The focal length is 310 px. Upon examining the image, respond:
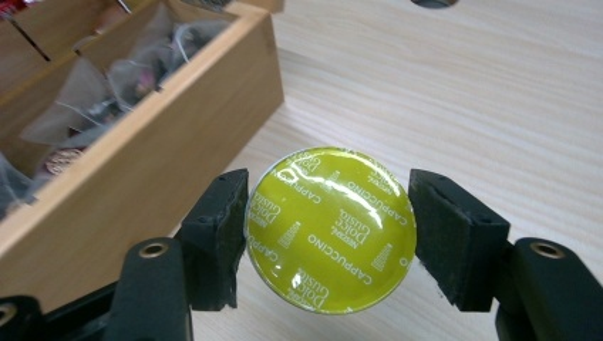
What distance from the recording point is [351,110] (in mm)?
233

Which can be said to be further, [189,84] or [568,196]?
[568,196]

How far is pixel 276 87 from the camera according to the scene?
222 millimetres

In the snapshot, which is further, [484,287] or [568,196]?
[568,196]

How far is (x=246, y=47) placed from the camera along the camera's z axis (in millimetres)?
175

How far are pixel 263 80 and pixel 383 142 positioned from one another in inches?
3.60

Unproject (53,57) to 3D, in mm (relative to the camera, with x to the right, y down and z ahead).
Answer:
(-180, -82, 223)

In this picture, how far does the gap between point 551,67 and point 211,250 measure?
0.965 feet

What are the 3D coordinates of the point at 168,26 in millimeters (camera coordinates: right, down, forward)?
(-89, -97, 207)

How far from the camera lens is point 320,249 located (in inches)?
3.26

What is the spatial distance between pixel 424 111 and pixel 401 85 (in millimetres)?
30

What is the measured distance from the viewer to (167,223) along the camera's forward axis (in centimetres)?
18.0

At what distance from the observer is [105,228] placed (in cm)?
14.4

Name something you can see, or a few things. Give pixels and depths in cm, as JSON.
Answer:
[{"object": "box", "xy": [134, 171], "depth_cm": 14.4}, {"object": "capsule", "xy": [330, 229], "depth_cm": 8.4}]

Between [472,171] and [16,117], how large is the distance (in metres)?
0.261

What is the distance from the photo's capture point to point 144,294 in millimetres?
52

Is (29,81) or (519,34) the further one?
(519,34)

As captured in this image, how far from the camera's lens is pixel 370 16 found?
0.967ft
